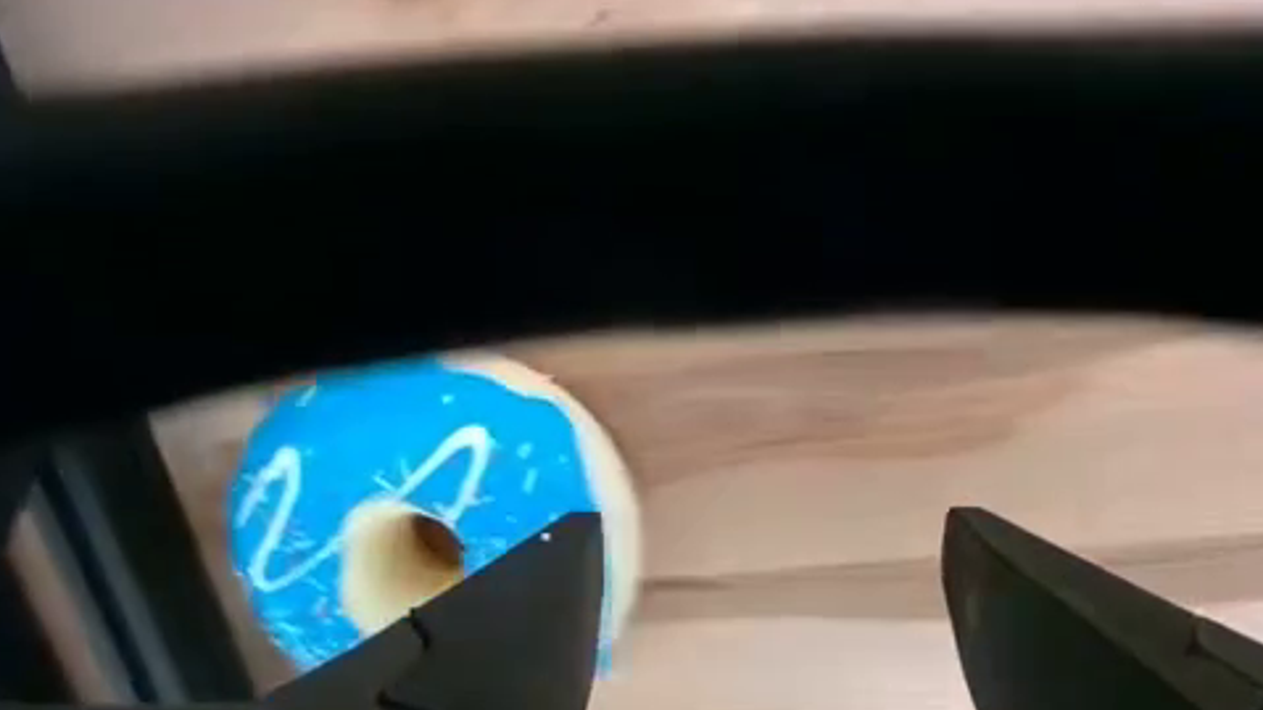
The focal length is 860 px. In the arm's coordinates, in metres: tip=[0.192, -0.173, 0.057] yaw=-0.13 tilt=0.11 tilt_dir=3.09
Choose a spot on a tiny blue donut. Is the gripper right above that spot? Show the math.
Tiny blue donut: pixel (452, 439)
Where the gripper would land: (792, 372)
Offset right in the picture: about -0.065 m
Offset up in the picture: about -0.009 m
Picture right, in the arm's axes = (cos(yaw), sin(yaw)) = (cos(-0.13), sin(-0.13)) = (0.992, -0.130)
Picture up, in the arm's axes = (-sin(yaw), cos(yaw)) = (0.130, 0.992)
Move = offset right * picture right + offset up * picture up = -0.065 * (0.992, -0.130) + (-0.009) * (0.130, 0.992) = (-0.066, 0.000) m
New position = tip + move = (0.192, -0.173) + (-0.066, 0.000) = (0.126, -0.173) m
Length of the move = sqrt((-0.066)^2 + 0.000^2) = 0.066 m
Lined up (within 0.02 m)? 0.066 >= 0.02, so no
